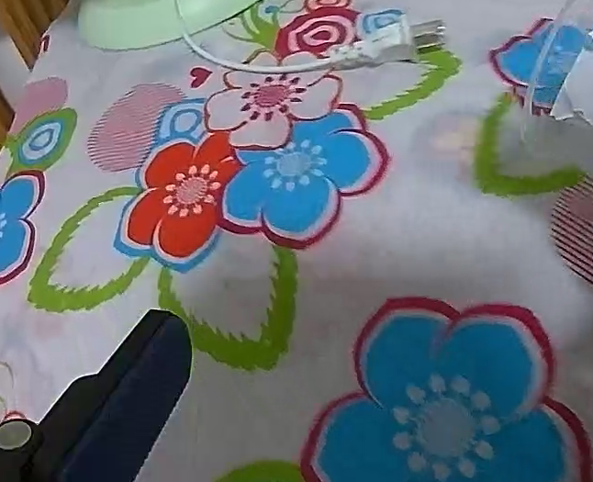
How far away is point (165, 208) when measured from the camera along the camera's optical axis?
0.811ft

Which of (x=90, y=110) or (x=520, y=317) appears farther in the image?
(x=90, y=110)

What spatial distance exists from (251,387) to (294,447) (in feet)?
0.09

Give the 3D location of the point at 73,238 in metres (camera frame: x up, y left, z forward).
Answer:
(-0.002, 0.106, 0.253)

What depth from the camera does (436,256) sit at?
0.20 m

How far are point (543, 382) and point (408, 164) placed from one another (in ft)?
0.34

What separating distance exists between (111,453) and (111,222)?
0.18 metres

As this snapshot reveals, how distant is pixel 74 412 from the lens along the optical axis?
87 mm

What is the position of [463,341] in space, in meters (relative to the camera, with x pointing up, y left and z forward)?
(-0.034, -0.053, 0.177)

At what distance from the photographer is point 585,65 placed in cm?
12.1

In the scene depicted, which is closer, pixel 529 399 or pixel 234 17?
pixel 529 399

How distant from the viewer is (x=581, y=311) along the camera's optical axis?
0.554 ft

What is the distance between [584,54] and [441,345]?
10.2cm

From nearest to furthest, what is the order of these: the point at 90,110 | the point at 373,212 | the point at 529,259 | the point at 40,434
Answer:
1. the point at 40,434
2. the point at 529,259
3. the point at 373,212
4. the point at 90,110

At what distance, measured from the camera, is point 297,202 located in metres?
0.23

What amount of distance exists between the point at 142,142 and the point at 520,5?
215 mm

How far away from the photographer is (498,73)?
0.794 ft

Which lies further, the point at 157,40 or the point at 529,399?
the point at 157,40

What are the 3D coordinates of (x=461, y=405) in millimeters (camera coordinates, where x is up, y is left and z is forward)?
(-52, -49, 165)

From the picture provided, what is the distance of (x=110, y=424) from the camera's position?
8.8 cm

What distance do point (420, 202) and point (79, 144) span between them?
7.46 inches

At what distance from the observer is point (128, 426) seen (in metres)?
0.09

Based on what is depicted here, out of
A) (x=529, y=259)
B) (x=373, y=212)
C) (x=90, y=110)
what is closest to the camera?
(x=529, y=259)
